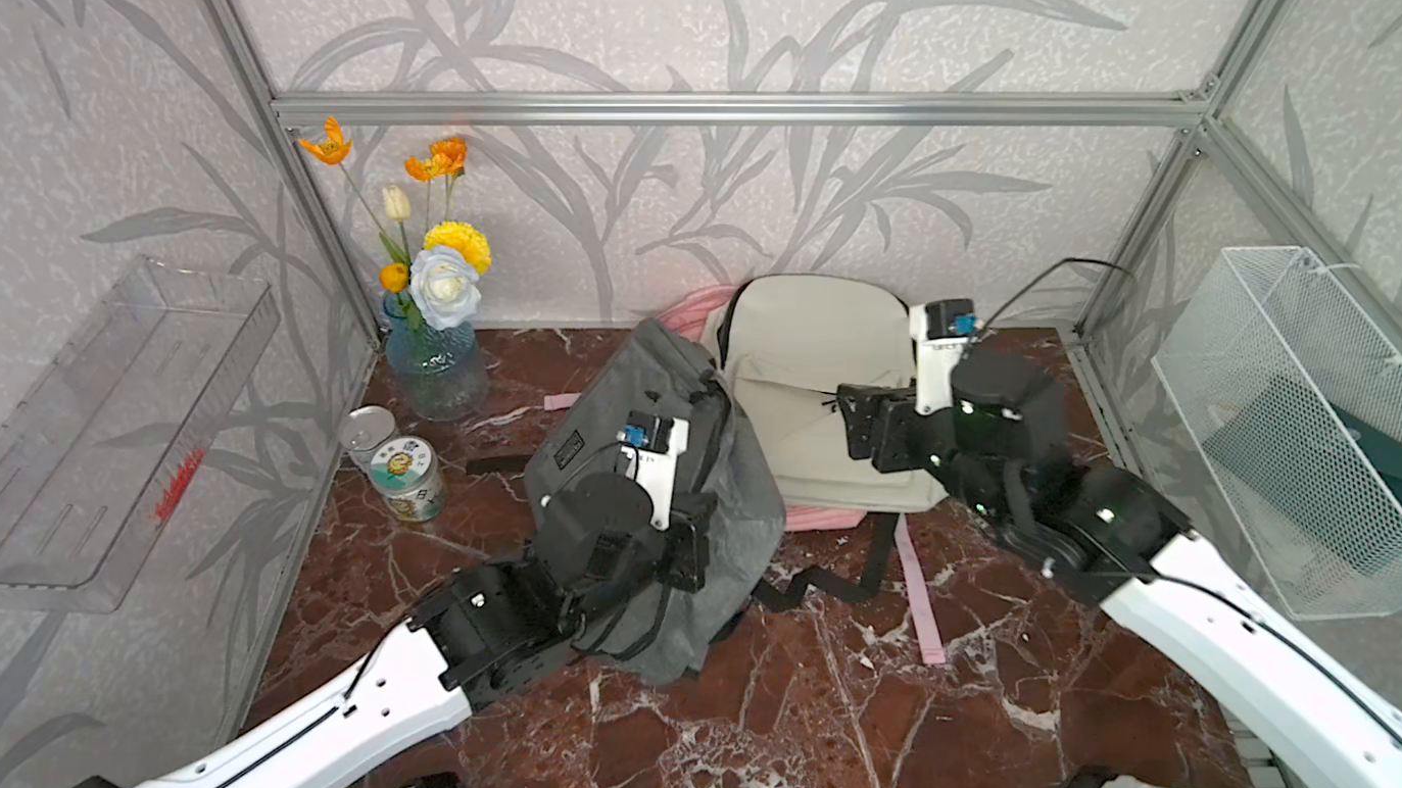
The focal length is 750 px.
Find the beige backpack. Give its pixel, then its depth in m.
(792, 353), 1.096 m
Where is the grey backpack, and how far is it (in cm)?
(677, 634), 72.1 cm
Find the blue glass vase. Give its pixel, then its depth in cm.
(439, 374), 104.3 cm
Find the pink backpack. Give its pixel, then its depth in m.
(694, 312), 1.186 m
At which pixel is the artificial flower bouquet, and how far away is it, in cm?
(439, 277), 81.7 cm
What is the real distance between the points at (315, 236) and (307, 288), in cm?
7.6
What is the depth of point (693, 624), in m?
0.705
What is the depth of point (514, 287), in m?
1.216
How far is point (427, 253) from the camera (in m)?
0.802
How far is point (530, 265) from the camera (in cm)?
118.4
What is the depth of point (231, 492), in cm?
91.9
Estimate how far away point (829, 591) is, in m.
0.943
